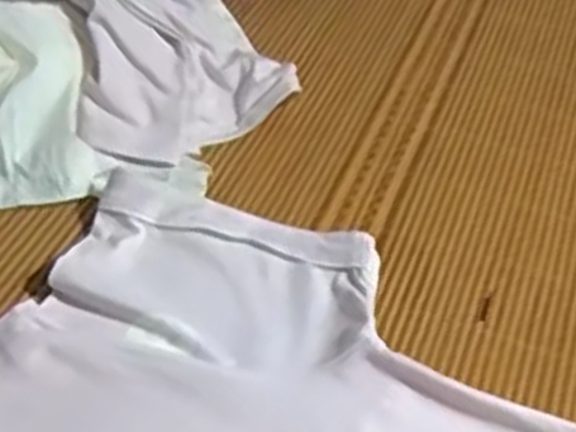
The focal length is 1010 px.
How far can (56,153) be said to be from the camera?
68.7cm

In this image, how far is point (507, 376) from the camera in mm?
602

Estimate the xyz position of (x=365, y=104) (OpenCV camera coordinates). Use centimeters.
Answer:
(6.1, -8.7, 80.8)

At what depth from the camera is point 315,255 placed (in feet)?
2.123

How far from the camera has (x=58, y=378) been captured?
56.1 cm

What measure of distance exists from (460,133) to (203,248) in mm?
247

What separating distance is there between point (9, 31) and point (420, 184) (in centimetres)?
31.0

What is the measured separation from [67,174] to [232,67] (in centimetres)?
17.6

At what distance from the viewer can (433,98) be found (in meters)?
0.827

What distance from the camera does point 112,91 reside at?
723mm

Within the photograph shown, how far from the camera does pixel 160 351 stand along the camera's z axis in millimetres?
582

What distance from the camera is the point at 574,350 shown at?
62.5 centimetres

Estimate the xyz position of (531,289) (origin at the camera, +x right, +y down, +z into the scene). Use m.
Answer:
(0.159, 0.049, 0.660)

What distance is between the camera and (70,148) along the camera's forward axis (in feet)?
2.257

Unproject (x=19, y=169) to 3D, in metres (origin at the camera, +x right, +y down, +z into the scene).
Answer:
(-0.181, -0.031, 0.681)
